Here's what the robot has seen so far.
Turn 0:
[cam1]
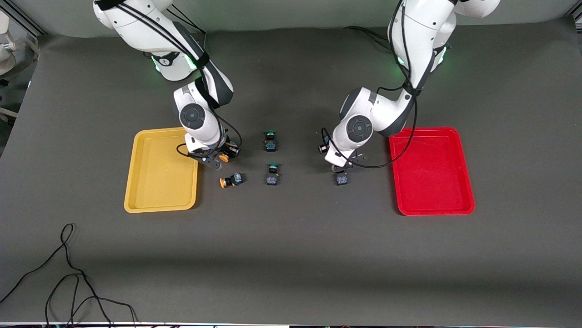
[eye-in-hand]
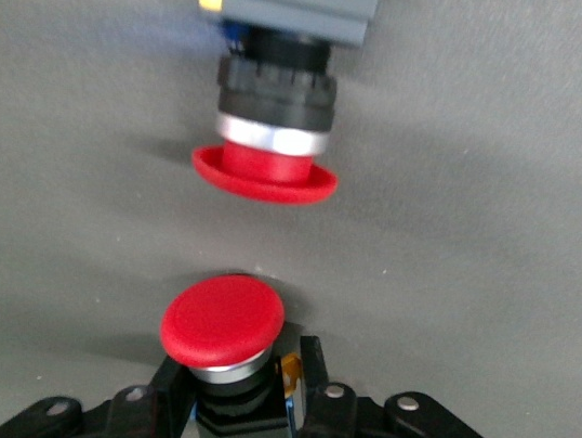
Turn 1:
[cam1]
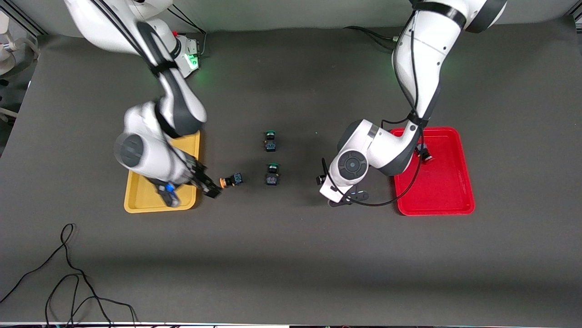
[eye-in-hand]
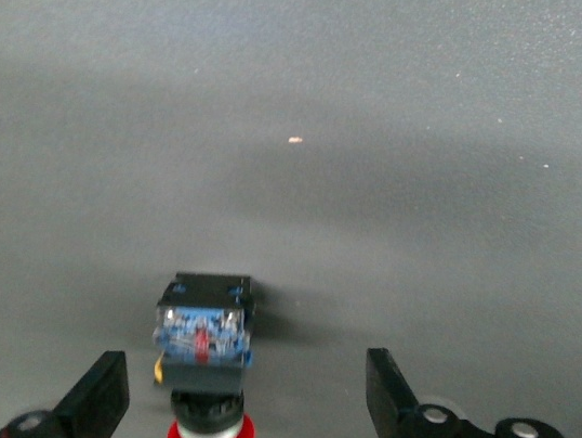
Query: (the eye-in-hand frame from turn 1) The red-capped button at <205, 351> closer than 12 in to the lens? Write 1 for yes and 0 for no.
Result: 1
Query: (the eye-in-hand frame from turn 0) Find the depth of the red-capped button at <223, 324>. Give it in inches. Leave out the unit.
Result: 5.0
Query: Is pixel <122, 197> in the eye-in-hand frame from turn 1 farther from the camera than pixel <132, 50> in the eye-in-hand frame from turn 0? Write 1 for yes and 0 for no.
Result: 1
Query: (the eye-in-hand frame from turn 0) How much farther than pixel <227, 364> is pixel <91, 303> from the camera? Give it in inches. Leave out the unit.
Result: 1.1
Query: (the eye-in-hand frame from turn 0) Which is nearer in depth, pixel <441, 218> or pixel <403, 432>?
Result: pixel <403, 432>
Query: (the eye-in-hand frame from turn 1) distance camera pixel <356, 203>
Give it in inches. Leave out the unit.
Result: 6.6
